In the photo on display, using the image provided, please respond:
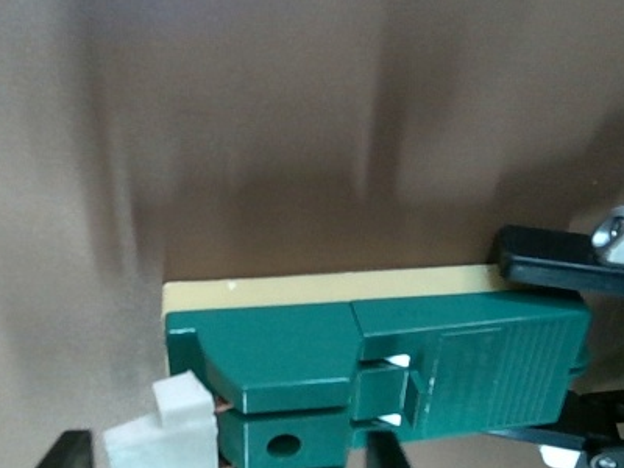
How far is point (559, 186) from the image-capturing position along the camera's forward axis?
18.2 cm

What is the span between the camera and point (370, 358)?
6.20 inches

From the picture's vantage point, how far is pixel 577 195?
0.184 m

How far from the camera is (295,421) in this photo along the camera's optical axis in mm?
143

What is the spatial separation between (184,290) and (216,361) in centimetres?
2.8

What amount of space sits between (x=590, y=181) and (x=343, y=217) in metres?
0.074

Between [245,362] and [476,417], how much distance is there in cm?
7.7

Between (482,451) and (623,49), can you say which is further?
(482,451)

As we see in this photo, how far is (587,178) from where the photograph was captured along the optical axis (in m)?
0.182

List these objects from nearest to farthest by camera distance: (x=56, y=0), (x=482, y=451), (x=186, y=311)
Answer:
(x=56, y=0)
(x=186, y=311)
(x=482, y=451)

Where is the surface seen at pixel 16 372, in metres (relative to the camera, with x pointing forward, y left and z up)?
(0.174, 0.089, -0.042)

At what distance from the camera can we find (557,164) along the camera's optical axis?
17.8 cm

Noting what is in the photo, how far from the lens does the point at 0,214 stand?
15.2cm

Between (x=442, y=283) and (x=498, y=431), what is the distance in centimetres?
5.6

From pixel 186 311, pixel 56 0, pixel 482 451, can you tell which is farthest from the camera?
pixel 482 451

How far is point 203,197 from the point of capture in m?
0.161

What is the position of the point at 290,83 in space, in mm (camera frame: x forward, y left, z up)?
(152, 6, 38)

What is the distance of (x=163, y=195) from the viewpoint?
0.519 feet

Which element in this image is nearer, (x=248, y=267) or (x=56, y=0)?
(x=56, y=0)

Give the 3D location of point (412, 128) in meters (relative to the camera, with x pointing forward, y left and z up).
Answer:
(0.164, -0.026, 0.028)

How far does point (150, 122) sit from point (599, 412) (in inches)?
6.50

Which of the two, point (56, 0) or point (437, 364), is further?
point (437, 364)

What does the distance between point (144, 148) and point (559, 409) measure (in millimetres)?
143
